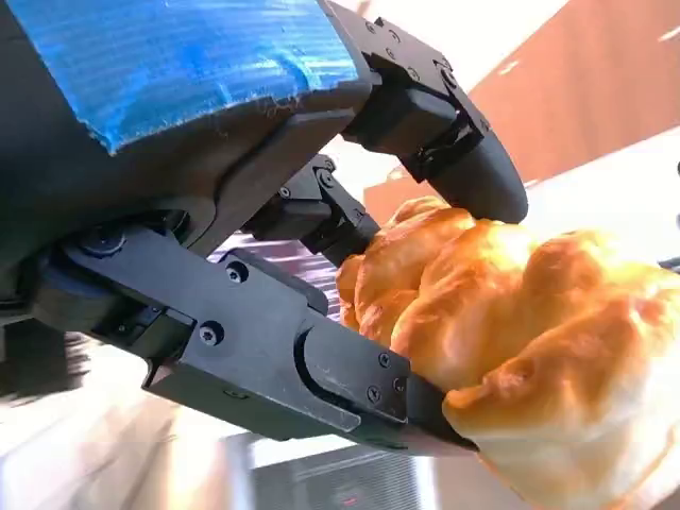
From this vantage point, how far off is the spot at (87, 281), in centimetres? 6.1
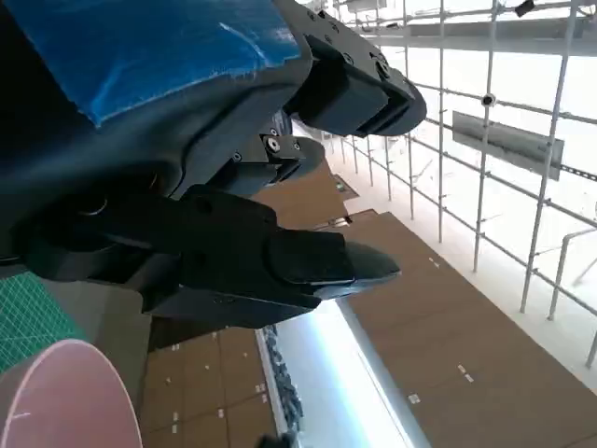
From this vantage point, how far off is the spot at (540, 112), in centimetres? 248.4
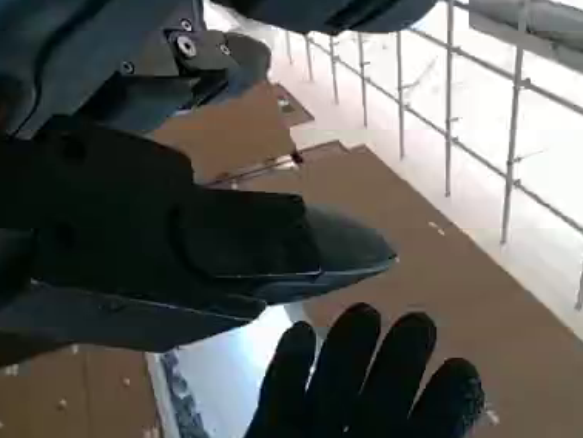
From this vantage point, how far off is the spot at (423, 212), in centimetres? 328.3
